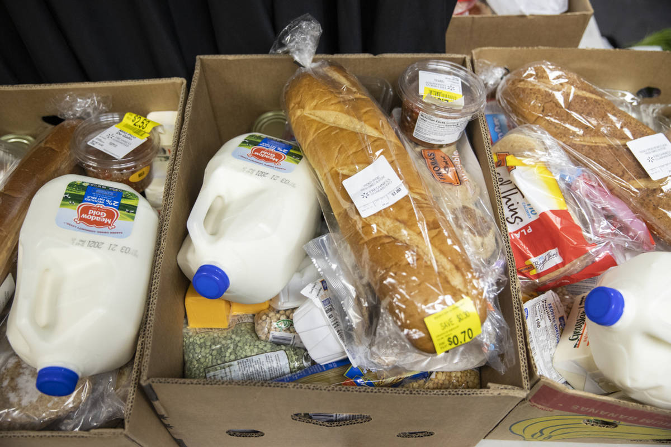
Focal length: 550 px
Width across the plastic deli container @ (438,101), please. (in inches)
Around 4.4 inches.
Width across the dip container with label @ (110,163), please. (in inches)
Around 4.4 inches.
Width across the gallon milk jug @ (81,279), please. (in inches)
Around 5.1 inches.
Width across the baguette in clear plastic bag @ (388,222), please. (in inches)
Around 4.6 inches.
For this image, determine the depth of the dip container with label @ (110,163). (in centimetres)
Around 68.5 centimetres.
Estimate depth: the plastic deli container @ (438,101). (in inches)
Around 26.6 inches.
